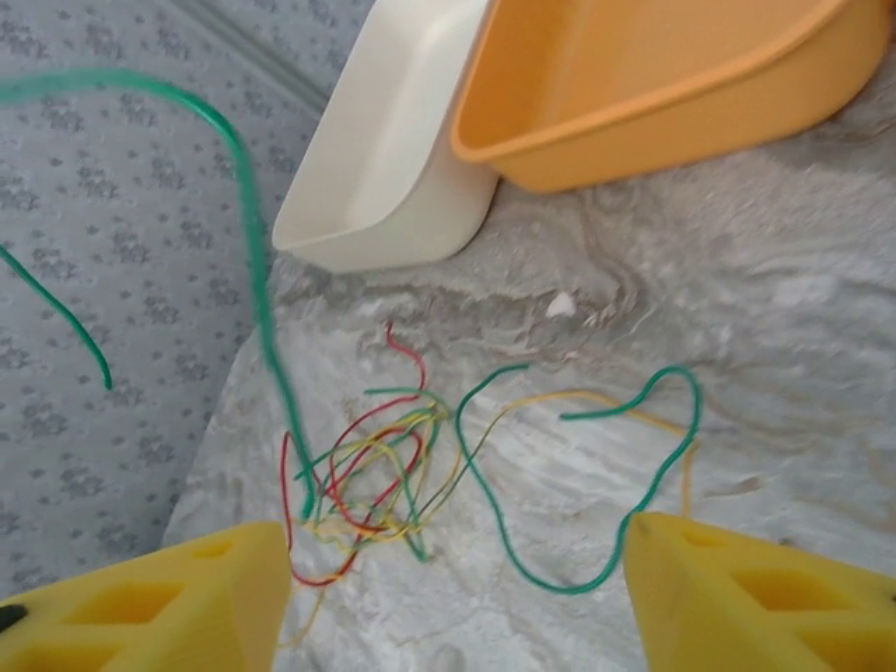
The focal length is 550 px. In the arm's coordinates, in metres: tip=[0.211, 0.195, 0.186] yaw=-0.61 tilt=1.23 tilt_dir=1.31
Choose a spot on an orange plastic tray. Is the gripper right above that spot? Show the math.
Orange plastic tray: pixel (585, 91)
Spot straight below the gripper: (804, 640)
Gap right in the picture ≈ -0.007 m
Gap up in the picture ≈ 0.352 m
Picture right, in the arm's axes = (cos(yaw), sin(yaw)) = (cos(-0.61), sin(-0.61)) = (0.820, -0.573)
Picture up, in the arm's axes = (-sin(yaw), cos(yaw)) = (0.573, 0.820)
Move = gap right × picture right + gap up × picture up = -0.007 × (0.820, -0.573) + 0.352 × (0.573, 0.820) = (0.196, 0.293) m
Goal = tip + move = (0.211, 0.195) + (0.196, 0.293) = (0.407, 0.488) m
Length of the move = √(0.196² + 0.293²) = 0.353 m
Lined up (within 0.02 m)? 0.353 ≥ 0.02, so no
